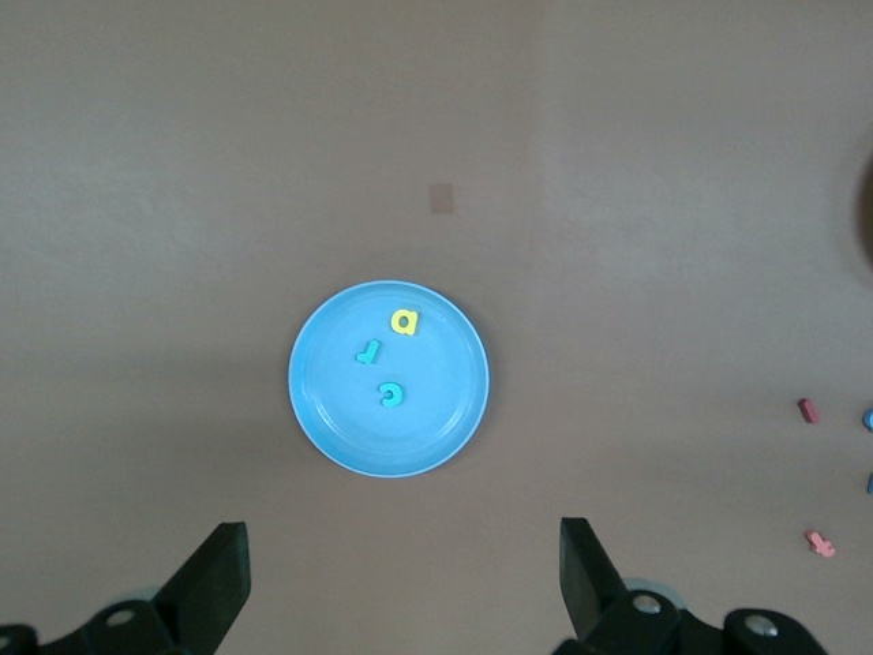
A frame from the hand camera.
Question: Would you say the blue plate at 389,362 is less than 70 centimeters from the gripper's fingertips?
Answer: Yes.

